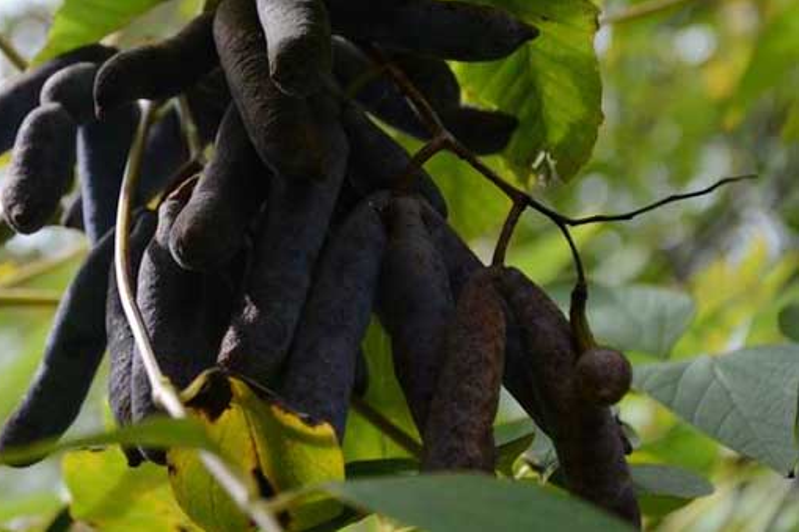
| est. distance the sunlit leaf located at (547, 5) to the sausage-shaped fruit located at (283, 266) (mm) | 156 |
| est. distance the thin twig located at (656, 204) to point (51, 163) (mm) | 184 |
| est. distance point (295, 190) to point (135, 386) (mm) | 75 |
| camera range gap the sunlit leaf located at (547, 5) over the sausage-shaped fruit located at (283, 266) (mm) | 99 |
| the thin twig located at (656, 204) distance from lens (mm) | 649 |
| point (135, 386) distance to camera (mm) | 608 |
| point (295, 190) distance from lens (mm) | 631 |
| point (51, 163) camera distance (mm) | 662 |
